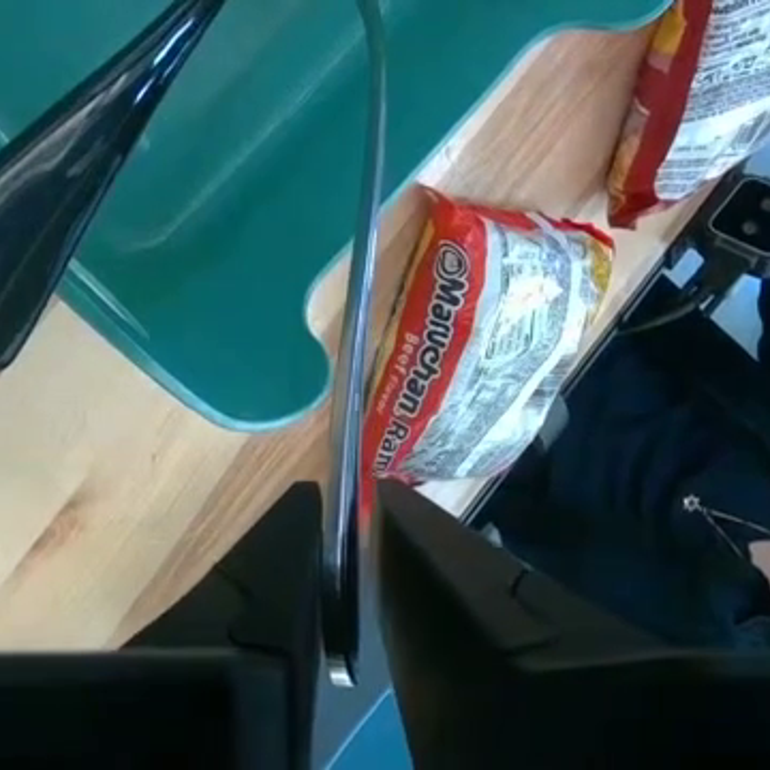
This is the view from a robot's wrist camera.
Prompt: If we only count the gripper's forward direction, how far is the teal tray at (x=159, y=279) from the fingertips? Answer in a sentence.
Response: The teal tray at (x=159, y=279) lies ahead of the gripper tips, along the gripper axis, by 6.6 cm.

Prompt: left/right + up/down from the tool axis to the teal tray at (x=159, y=279)
Answer in a sentence.
Response: The planar move that aligns the end effector with the teal tray at (x=159, y=279) is 4.1 cm left and 2.4 cm up.

